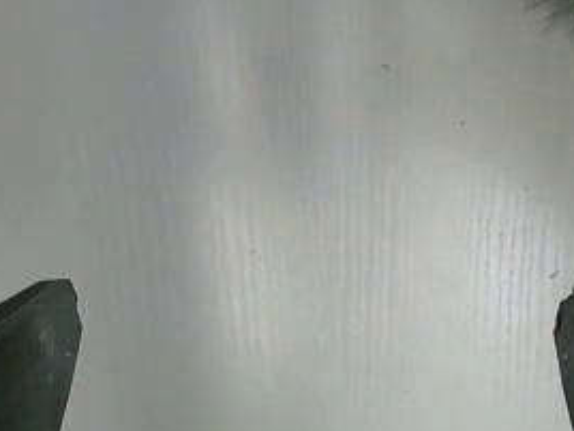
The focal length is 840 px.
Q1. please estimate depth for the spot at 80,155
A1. The distance from the camera to the spot at 80,155 is 32.1 cm.

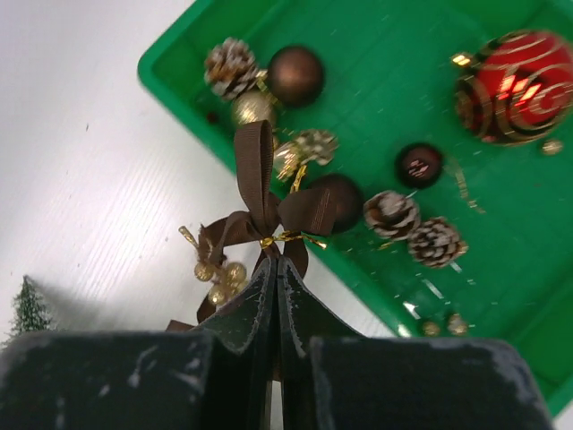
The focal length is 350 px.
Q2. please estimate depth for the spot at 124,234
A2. The distance from the camera to the spot at 124,234 is 31.2 cm.

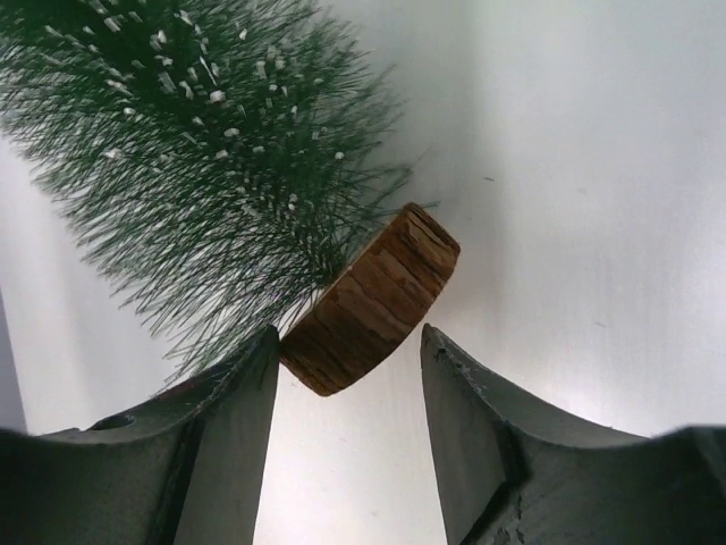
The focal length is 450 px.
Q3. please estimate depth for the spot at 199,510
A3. The distance from the camera to the spot at 199,510 is 7.3 cm.

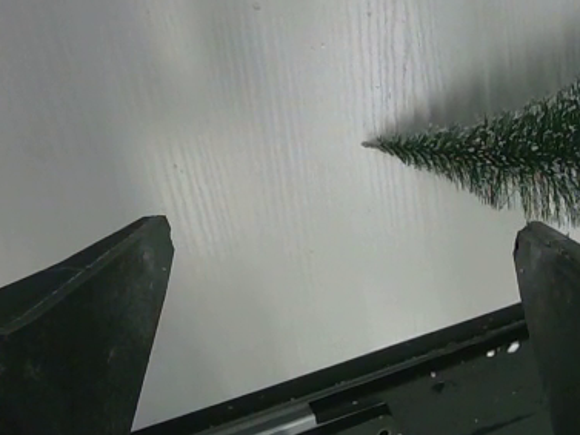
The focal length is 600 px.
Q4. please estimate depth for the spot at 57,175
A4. The distance from the camera to the spot at 57,175 is 29.9 cm.

